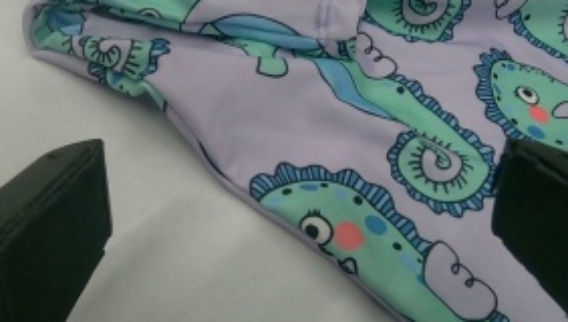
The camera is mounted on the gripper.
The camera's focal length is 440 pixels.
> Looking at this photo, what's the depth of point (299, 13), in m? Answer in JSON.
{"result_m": 0.158}
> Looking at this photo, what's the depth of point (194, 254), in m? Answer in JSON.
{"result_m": 0.118}
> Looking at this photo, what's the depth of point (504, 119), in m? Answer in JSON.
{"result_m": 0.168}
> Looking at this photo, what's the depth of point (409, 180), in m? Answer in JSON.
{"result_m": 0.145}
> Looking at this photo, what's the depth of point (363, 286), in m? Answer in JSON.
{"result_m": 0.120}
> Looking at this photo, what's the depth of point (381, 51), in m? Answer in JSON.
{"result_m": 0.173}
